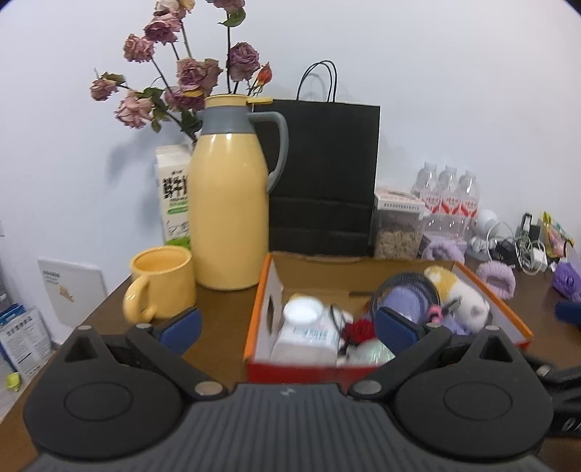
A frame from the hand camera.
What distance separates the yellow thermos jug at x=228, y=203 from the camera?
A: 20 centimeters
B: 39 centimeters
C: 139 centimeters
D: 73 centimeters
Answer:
B: 39 centimeters
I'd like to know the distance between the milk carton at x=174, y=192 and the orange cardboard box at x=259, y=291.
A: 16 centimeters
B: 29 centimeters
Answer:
B: 29 centimeters
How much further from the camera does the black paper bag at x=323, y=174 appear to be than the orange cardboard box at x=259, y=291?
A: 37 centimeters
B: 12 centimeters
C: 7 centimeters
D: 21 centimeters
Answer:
D: 21 centimeters
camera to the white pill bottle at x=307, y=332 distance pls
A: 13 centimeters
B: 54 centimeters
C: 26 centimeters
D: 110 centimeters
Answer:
C: 26 centimeters
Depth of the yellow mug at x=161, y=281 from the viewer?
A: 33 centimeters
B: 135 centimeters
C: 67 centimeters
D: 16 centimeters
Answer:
A: 33 centimeters
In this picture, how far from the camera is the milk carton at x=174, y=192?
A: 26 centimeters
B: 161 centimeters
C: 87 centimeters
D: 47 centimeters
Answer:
D: 47 centimeters
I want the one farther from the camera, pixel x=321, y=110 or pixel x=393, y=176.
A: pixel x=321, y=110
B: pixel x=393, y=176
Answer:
B: pixel x=393, y=176
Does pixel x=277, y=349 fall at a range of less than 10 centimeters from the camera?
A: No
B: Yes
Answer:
A: No
